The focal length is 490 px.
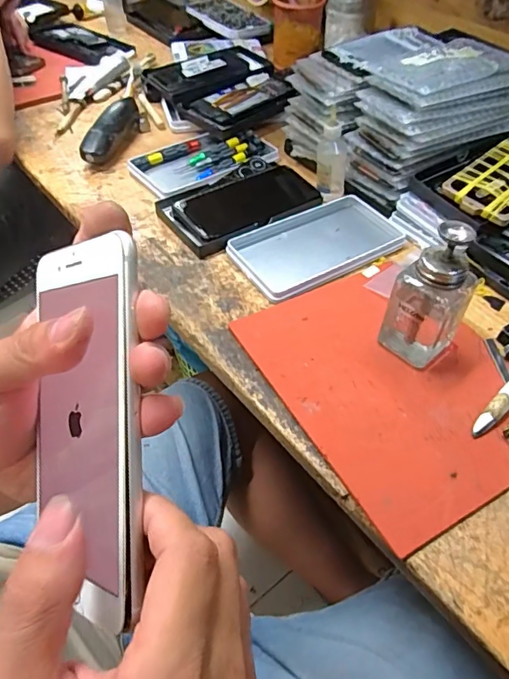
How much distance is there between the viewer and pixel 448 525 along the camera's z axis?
333 millimetres

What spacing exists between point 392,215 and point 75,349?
0.465 metres

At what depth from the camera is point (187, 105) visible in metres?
0.729

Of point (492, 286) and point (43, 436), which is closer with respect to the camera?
point (43, 436)

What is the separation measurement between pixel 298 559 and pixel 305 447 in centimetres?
36.9

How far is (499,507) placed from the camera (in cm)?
34.5

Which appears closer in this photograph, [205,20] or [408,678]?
[408,678]

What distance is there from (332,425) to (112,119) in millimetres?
522

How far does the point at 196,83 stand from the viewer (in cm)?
76.9

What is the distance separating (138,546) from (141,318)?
8.8 centimetres

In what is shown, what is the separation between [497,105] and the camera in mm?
549

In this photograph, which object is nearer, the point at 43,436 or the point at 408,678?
the point at 43,436

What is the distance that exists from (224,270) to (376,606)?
0.361 metres

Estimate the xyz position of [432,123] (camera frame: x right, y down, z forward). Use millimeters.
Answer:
(186, -223, 518)

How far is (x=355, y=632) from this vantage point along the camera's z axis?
39.6 centimetres

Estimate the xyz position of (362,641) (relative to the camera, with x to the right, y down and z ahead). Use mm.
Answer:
(90, 252, 385)

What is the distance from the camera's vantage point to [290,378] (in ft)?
1.387

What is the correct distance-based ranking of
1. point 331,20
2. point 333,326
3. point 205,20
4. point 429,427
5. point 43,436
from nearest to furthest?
1. point 43,436
2. point 429,427
3. point 333,326
4. point 331,20
5. point 205,20

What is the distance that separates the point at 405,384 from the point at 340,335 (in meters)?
0.077

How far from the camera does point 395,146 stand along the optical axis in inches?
20.96

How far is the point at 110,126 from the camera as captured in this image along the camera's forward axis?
66.6 cm

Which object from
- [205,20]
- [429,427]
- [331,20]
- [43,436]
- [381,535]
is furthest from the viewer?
[205,20]

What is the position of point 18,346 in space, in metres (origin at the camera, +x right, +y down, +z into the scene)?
(-0.096, 0.003, 0.201)
